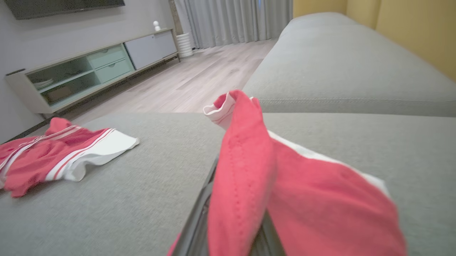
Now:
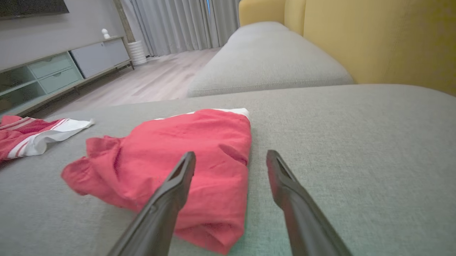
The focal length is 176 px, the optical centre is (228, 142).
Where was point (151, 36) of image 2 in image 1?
[199, 28]
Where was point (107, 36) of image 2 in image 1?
[157, 28]
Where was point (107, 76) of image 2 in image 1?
[155, 68]
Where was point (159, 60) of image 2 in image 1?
[204, 52]
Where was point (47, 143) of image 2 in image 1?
[87, 166]
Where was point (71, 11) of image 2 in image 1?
[127, 4]
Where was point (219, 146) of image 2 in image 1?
out of view
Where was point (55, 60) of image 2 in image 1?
[111, 51]
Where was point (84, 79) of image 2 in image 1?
[135, 70]
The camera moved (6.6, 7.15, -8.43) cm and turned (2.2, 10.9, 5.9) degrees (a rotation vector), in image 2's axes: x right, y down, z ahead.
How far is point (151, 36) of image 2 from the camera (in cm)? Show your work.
Same point in image 1: (199, 28)
Lens distortion: small
Without the rotation = (199, 28) rotated by (-2.2, -10.9, -5.9) degrees = (152, 37)
Disparity in x = 152 - 151 = 1 px, too small to triangulate
Depth by eye: about 345.0 cm
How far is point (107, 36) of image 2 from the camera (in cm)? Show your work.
Same point in image 1: (157, 28)
Lens distortion: small
Without the rotation = (157, 28) rotated by (-2.2, -10.9, -5.9) degrees = (104, 36)
Disparity in x = 104 - 107 = -3 px, too small to triangulate
Depth by eye: about 250.6 cm
